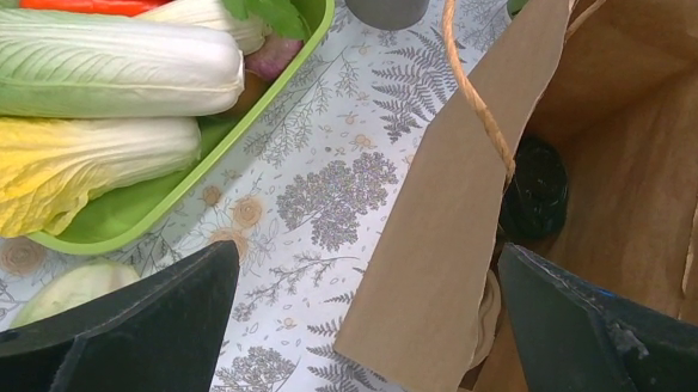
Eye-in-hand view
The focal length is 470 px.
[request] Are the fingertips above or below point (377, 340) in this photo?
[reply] above
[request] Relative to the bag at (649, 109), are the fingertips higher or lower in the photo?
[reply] lower
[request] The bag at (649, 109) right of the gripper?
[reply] yes
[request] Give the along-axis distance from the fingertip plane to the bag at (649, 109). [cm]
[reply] 17.9 cm
